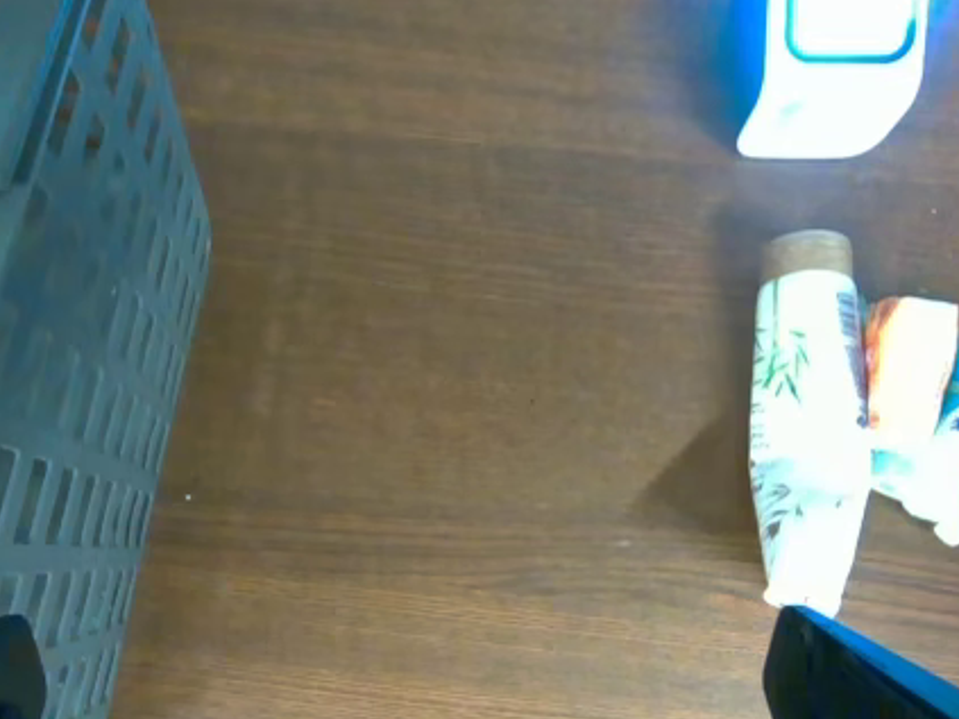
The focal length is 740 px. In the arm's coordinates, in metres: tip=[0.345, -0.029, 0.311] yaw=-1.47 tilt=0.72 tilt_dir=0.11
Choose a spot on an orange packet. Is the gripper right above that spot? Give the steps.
Orange packet: pixel (910, 354)
Where the gripper would land: (409, 603)
Gap right in the image ~ 0.247 m
Gap up in the image ~ 0.122 m
Image right, in the arm's axes = (cos(yaw), sin(yaw)) = (cos(-1.47), sin(-1.47)) = (0.101, -0.995)
Image up, in the arm's axes = (-sin(yaw), cos(yaw)) = (0.995, 0.101)
Move = gap right * image right + gap up * image up = 0.247 * (0.101, -0.995) + 0.122 * (0.995, 0.101) = (0.146, -0.233) m
New position = tip + move = (0.345, -0.029) + (0.146, -0.233) = (0.491, -0.262) m
Distance to move = sqrt(0.146**2 + (-0.233)**2) = 0.275 m
Lined up (within 0.02 m)? 0.275 >= 0.02, so no
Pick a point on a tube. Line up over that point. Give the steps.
Tube: pixel (810, 425)
Where the gripper would land: (409, 603)
Gap right in the image ~ 0.212 m
Gap up in the image ~ 0.093 m
Image right, in the arm's axes = (cos(yaw), sin(yaw)) = (cos(-1.47), sin(-1.47)) = (0.101, -0.995)
Image up, in the arm's axes = (-sin(yaw), cos(yaw)) = (0.995, 0.101)
Move = gap right * image right + gap up * image up = 0.212 * (0.101, -0.995) + 0.093 * (0.995, 0.101) = (0.114, -0.202) m
New position = tip + move = (0.345, -0.029) + (0.114, -0.202) = (0.459, -0.231) m
Distance to move = sqrt(0.114**2 + (-0.202)**2) = 0.232 m
Lined up before the move (within 0.02 m)? 0.232 >= 0.02, so no
